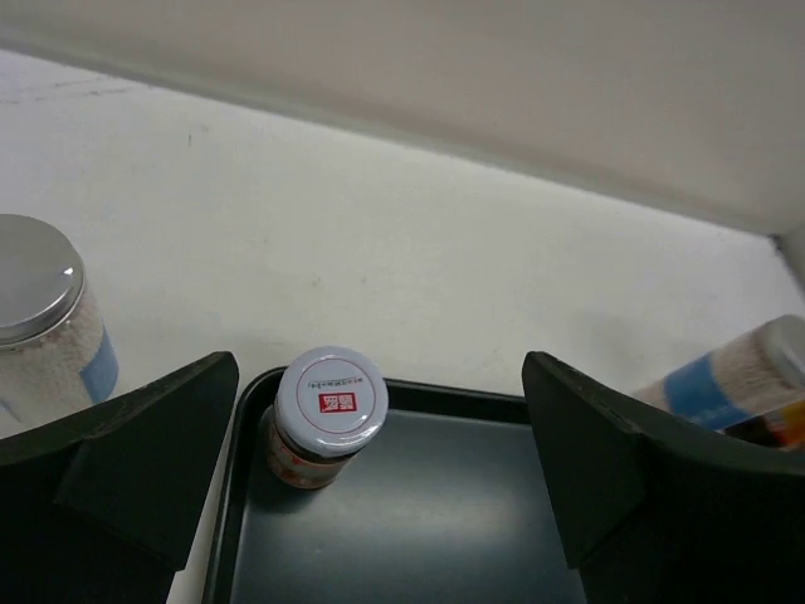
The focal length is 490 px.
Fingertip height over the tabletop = 0.217 metres
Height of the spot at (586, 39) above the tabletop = 0.156 metres
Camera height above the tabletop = 0.347 metres
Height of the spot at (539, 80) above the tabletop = 0.101 metres
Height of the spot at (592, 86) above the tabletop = 0.113 metres
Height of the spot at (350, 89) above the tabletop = 0.030 metres
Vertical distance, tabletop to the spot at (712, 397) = 0.081 metres
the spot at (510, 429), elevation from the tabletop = 0.000 metres
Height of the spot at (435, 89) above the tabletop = 0.058 metres
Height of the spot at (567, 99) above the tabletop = 0.092 metres
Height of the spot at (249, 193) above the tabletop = 0.000 metres
